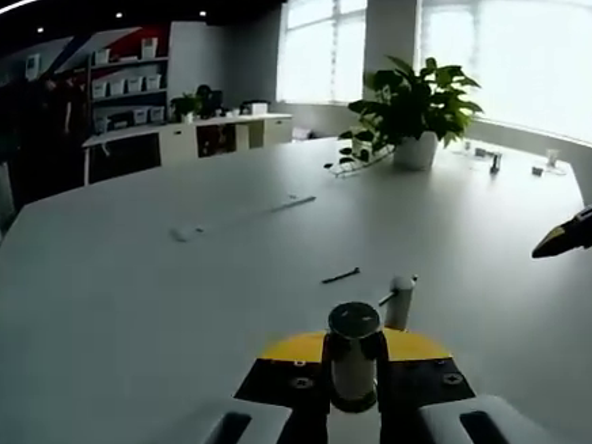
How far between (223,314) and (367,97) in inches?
115.73

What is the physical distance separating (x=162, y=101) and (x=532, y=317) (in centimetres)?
548.4

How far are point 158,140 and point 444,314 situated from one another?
2.865 meters

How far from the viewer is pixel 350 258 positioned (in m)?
0.381

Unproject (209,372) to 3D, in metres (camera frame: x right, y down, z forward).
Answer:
(-0.079, 0.129, 0.218)

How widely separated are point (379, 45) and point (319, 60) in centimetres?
107.1

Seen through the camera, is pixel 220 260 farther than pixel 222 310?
Yes

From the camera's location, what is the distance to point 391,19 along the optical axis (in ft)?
7.338

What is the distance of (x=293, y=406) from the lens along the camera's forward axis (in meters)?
0.067

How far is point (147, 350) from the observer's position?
233 mm

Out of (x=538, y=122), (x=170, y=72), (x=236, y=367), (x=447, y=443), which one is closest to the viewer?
(x=447, y=443)

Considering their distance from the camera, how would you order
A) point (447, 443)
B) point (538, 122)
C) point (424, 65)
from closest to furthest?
point (447, 443), point (538, 122), point (424, 65)

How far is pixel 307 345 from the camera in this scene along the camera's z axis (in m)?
0.100

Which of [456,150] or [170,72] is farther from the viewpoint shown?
[170,72]

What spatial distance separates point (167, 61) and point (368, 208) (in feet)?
17.164

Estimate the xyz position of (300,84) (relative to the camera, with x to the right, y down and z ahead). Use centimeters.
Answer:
(1.2, -190.8, 371.4)

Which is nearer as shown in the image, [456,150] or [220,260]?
[220,260]

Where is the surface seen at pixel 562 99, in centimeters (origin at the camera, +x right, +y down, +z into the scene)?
(197.1, -92.7, 131.6)

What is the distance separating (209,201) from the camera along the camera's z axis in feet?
1.946

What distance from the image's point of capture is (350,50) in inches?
113.93

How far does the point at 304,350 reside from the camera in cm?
9.7

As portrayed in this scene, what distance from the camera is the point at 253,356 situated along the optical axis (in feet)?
0.776

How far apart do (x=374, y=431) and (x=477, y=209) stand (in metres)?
0.519
